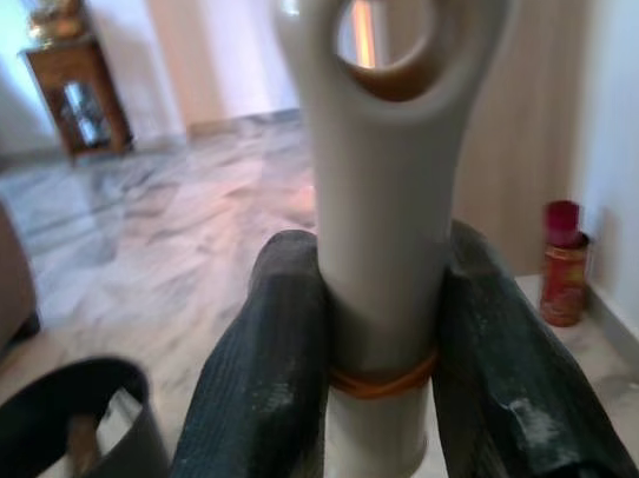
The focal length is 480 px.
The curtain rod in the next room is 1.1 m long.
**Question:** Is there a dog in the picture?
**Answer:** No, there isn't.

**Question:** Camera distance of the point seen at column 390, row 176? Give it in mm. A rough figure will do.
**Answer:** 61

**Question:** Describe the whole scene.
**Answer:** Two dark gripper fingers hold a pale, tube-shaped handle with a hole near its top and an orange band around it. Behind it is a room with a shiny marble-look floor and a small wooden stand near the far wall. A red container stands by the wall on the right, and part of a dark, round, open container shows at the lower left.

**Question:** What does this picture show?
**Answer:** A gripper with dark fingers is holding a pale handle upright in a room with a marble-look floor.

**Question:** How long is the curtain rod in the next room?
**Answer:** 1.1 m

